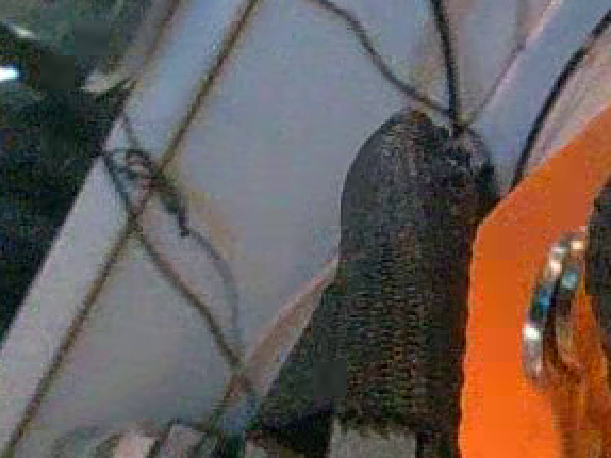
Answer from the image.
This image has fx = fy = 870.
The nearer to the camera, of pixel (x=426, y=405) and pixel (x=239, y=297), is pixel (x=426, y=405).
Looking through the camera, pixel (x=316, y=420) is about 7 cm away.
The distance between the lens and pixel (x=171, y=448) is 64 cm.
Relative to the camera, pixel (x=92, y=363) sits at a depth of 69 cm.
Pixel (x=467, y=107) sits 55 cm from the camera.
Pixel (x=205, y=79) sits 57 cm from the camera.
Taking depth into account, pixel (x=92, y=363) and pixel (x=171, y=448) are 10 cm apart.
